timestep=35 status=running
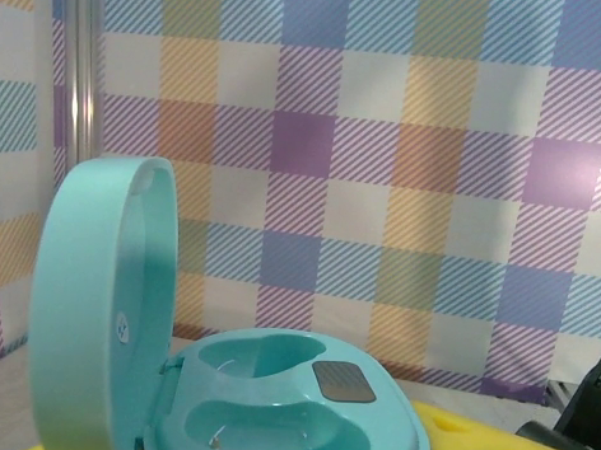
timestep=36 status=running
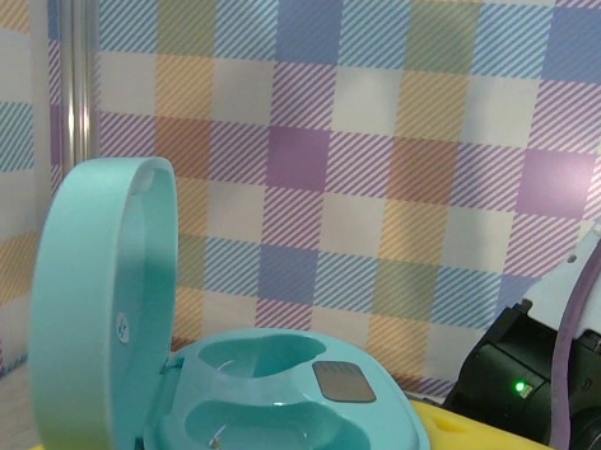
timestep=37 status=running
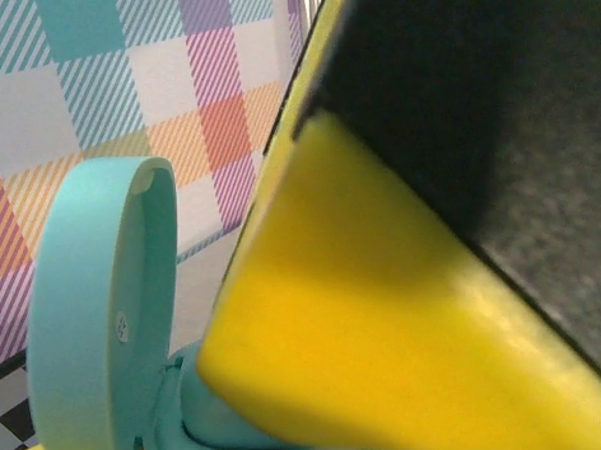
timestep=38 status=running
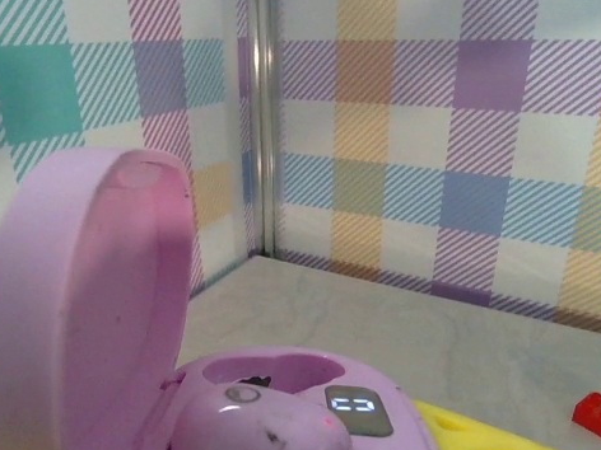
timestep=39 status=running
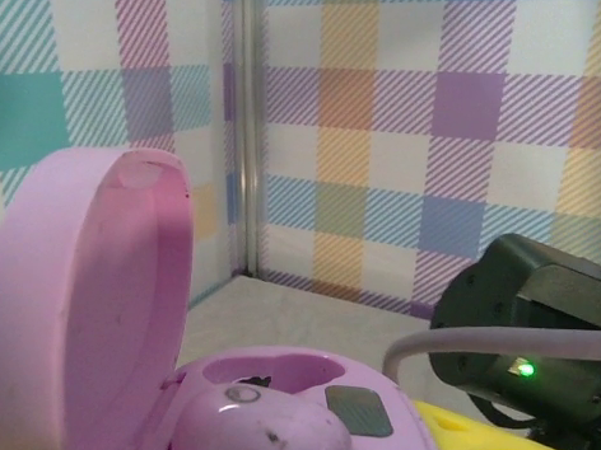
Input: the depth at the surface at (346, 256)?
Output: 84.5 centimetres.
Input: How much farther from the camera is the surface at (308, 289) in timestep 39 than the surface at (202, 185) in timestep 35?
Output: 13.6 centimetres.
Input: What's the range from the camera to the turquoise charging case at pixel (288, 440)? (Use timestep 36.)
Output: 8.0 centimetres.
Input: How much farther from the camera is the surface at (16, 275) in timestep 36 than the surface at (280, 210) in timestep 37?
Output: 63.5 centimetres.
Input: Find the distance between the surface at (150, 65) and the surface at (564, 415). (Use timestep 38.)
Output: 59.6 centimetres.
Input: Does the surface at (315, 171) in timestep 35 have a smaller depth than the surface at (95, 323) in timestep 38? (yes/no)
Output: No.
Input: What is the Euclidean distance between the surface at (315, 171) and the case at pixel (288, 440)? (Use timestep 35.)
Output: 66.8 centimetres.
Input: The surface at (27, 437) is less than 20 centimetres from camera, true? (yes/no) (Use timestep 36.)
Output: No.
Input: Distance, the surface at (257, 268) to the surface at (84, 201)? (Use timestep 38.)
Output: 74.9 centimetres.
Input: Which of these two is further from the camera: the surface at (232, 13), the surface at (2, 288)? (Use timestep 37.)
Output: The surface at (232, 13).
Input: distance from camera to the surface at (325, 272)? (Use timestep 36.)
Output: 75.7 centimetres.
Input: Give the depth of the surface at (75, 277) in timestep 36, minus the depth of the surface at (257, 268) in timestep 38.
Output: -73.5 centimetres.
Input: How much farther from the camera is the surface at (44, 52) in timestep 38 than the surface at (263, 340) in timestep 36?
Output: 37.2 centimetres.
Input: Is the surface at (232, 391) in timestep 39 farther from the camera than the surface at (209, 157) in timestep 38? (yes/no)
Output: No.
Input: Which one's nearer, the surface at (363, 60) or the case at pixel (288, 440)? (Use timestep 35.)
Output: The case at pixel (288, 440).
